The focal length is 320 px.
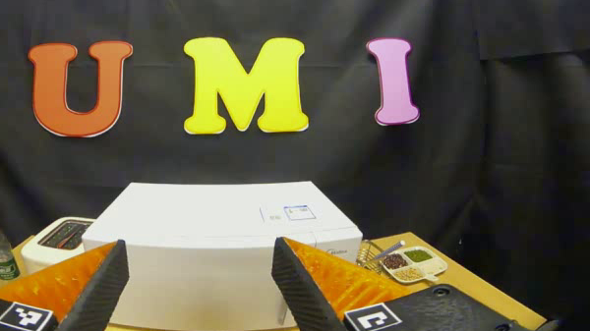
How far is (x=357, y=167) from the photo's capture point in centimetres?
92.5

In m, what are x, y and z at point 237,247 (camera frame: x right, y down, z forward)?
(-0.068, 0.123, 0.395)

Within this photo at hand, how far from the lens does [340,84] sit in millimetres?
864

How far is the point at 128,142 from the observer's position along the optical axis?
0.729m

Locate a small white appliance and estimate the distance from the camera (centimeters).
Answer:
[60,241], 43.5 centimeters

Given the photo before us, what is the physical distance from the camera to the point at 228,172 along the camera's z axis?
824 millimetres

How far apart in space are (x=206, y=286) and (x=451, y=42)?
1076mm

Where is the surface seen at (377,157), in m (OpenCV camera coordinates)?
(0.252, -0.018, 0.941)

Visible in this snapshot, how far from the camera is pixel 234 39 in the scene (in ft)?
2.490

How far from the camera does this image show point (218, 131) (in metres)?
0.791

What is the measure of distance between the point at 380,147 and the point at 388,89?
196mm

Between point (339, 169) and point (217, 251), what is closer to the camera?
point (217, 251)

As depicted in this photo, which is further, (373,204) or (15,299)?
(373,204)

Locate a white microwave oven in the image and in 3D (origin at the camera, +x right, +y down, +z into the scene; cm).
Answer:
[212,257], at (-9.9, 14.2, 39.2)

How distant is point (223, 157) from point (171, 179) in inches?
6.06

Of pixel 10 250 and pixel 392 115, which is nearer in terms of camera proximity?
pixel 10 250

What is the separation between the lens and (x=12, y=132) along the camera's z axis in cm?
61.3

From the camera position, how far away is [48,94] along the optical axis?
0.628 metres

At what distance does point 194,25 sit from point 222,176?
18.55 inches
